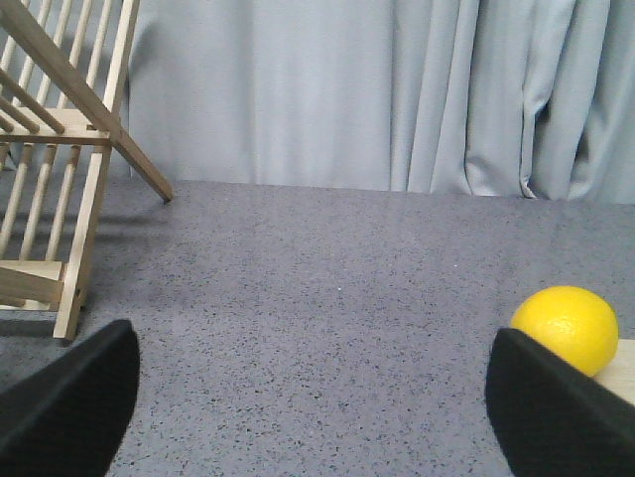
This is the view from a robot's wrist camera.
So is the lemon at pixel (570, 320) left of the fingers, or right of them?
right
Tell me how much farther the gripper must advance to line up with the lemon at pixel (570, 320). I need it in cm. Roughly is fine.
19 centimeters
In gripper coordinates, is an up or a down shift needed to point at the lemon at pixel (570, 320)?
down
